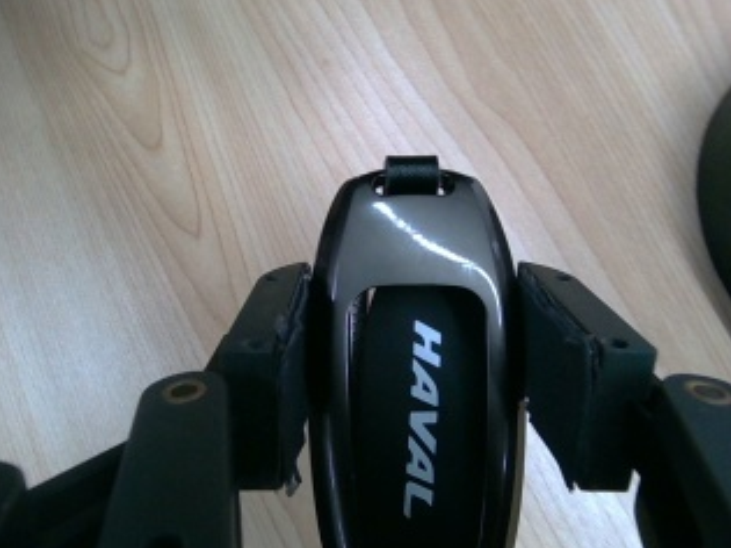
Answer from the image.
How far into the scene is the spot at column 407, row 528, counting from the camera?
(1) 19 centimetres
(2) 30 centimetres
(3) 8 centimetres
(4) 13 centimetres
(3)
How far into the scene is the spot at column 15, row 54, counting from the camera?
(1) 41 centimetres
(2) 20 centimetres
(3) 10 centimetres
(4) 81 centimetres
(2)
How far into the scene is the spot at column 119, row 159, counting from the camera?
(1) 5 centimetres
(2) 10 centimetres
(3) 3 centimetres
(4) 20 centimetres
(4)
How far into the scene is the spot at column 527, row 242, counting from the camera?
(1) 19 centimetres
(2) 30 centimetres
(1)
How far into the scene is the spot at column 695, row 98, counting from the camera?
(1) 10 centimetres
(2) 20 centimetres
(2)
